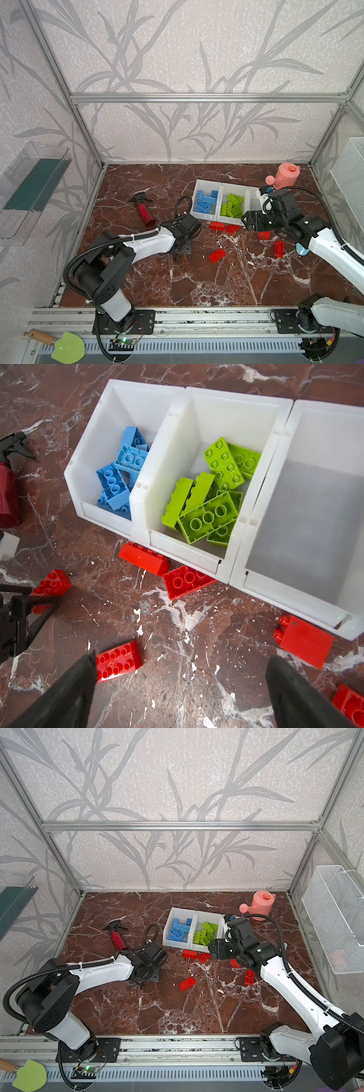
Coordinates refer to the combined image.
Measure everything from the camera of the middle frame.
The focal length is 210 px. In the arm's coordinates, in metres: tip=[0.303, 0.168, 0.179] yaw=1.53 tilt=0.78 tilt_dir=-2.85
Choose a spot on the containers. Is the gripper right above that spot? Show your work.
Containers: at (285, 411)
Spot straight below the gripper: (219, 627)
Error right in the picture ~ 0.085 m
Error up in the picture ~ 0.196 m
Picture right, in the arm's axes = (cos(yaw), sin(yaw)) = (cos(1.53), sin(1.53)) = (0.041, 0.999)
Picture up, in the arm's axes = (-sin(yaw), cos(yaw)) = (-0.999, 0.041)
Move = error right * picture right + error up * picture up = 0.085 * (0.041, 0.999) + 0.196 * (-0.999, 0.041) = (-0.192, 0.093) m
New position = tip + move = (0.303, 0.168) + (-0.192, 0.093) = (0.111, 0.261) m
Length of the move = sqrt((-0.192)**2 + 0.093**2) = 0.213 m
Lined up (within 0.02 m)? 0.213 >= 0.02, so no
